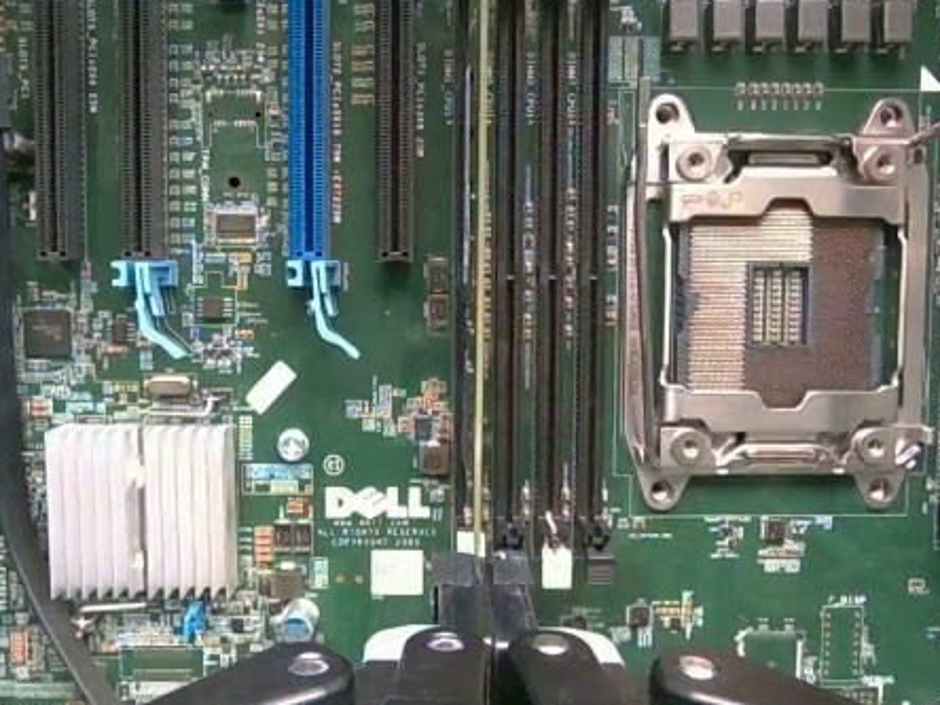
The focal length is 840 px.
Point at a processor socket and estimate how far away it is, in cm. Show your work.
Location: (773, 301)
Endpoints: (776, 136), (776, 475)
Size in the image = 475 - 136 = 339 px
Real size ~ 8.4 cm
Distance = focal length * real size / size in the image = 840 * 8.4 / 339 = 20.8 cm
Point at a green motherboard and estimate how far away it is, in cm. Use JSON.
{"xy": [811, 572], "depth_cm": 21.3}
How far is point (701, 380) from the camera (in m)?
0.206
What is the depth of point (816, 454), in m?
0.206
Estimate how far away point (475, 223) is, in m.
0.204
